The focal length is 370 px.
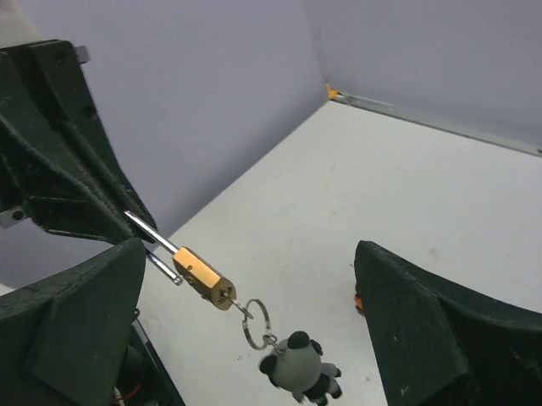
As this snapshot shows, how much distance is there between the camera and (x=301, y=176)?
2.725 ft

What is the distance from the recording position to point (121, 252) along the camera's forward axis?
12.2 cm

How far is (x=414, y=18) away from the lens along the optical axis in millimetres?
687

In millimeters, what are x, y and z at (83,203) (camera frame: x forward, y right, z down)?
(190, -99, 0)

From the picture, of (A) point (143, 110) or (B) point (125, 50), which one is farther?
(A) point (143, 110)

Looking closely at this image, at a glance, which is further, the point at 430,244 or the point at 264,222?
the point at 264,222

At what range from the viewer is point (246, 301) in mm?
657

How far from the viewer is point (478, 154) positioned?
69.7 cm

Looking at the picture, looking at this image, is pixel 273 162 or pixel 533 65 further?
pixel 273 162

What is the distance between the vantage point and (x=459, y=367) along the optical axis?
0.08 meters

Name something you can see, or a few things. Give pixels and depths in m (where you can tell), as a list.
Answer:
- key [243, 307]
- padlock [201, 276]: 0.151 m
- grey panda charm [300, 368]

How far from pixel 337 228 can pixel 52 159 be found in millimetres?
570

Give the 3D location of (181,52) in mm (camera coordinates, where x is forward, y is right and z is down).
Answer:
(749, -185, -312)

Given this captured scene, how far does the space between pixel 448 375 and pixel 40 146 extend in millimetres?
195

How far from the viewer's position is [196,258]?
0.508 feet

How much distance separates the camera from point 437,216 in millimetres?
636

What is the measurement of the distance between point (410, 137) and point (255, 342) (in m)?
0.53

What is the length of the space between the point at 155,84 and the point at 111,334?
2.354 ft
